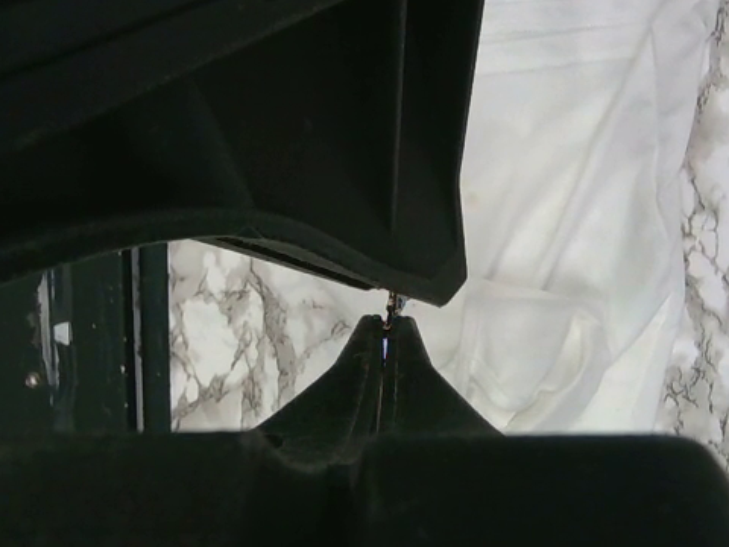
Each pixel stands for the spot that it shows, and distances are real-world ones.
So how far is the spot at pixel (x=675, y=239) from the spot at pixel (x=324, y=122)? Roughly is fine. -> 26 centimeters.
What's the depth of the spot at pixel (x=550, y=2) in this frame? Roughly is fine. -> 31 centimeters.
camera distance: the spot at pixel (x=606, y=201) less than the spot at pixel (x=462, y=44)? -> No.
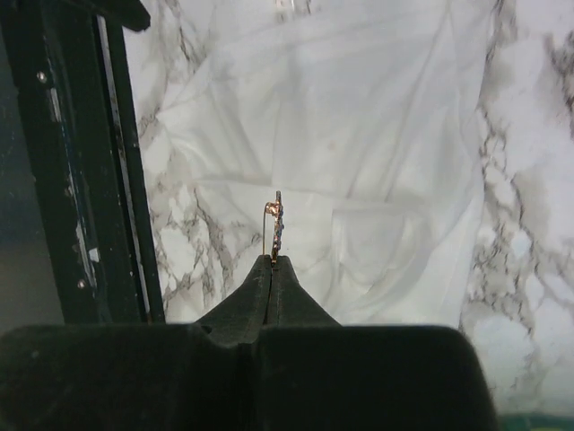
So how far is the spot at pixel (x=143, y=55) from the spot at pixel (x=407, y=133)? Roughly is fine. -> 26 centimeters.
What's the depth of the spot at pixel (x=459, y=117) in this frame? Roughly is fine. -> 26 centimeters.
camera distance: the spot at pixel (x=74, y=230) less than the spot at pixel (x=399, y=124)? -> No.
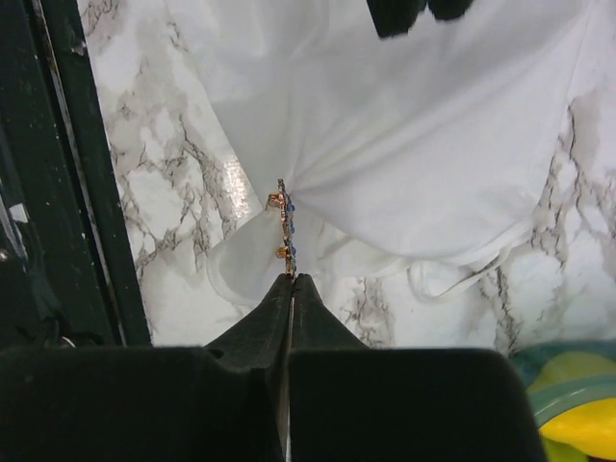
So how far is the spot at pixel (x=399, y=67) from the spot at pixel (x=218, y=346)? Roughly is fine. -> 23 centimeters.
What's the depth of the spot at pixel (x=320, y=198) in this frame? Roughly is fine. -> 29 centimeters.
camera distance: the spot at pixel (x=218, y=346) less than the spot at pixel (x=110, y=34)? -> Yes.
